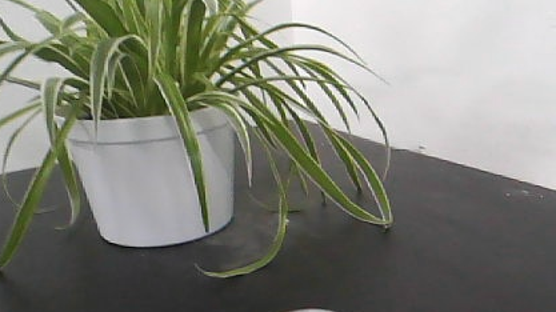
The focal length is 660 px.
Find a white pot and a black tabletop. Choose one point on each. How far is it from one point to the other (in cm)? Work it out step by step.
White pot: pixel (151, 179), depth ≈ 60.9 cm
Black tabletop: pixel (523, 286), depth ≈ 51.4 cm
Offset across the image ≈ 32.6 cm
Depth offset = 60.9 - 51.4 = 9.5 cm
Straight-line distance = √(offset across the image² + depth offset²) = √(32.6² + 9.5²) = 34.0 cm
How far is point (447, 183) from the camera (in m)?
0.766
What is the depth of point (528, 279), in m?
0.523
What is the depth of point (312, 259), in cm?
58.7
